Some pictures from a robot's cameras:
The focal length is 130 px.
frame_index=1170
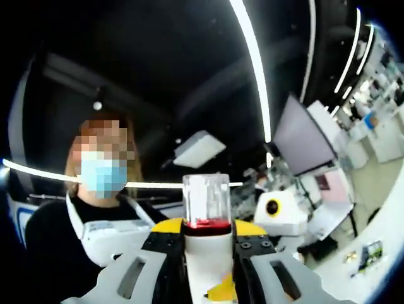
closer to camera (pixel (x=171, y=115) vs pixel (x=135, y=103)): pixel (x=135, y=103)
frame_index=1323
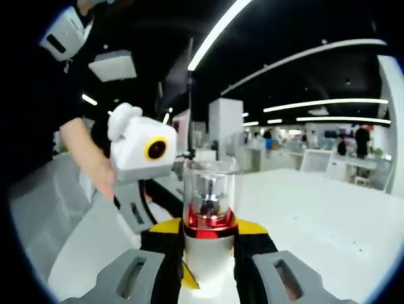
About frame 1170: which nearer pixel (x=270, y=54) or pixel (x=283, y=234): pixel (x=283, y=234)
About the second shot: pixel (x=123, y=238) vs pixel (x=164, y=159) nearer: pixel (x=164, y=159)
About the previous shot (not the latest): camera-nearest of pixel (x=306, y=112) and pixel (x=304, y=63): pixel (x=306, y=112)
